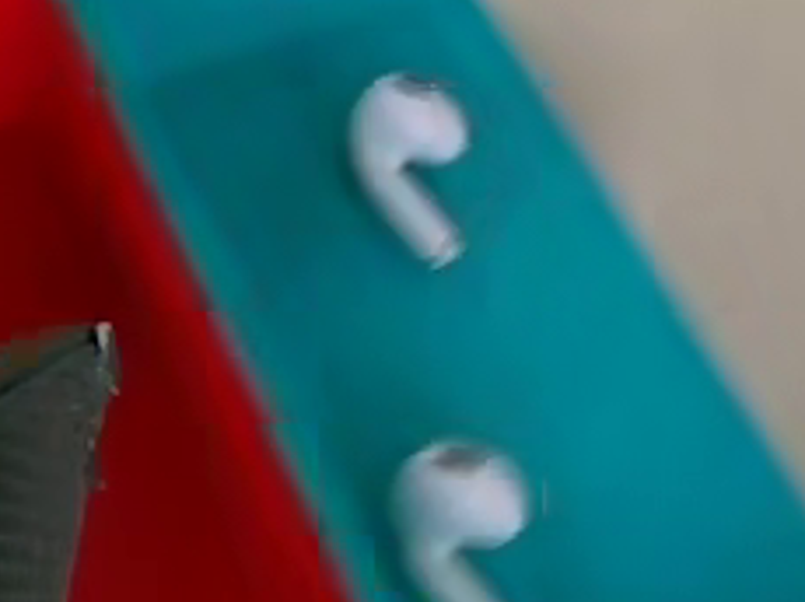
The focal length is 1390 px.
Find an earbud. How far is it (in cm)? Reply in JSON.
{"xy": [407, 124], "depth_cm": 22.9}
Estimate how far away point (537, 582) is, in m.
0.208
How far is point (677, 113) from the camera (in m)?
0.272
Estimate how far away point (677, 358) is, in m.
0.240
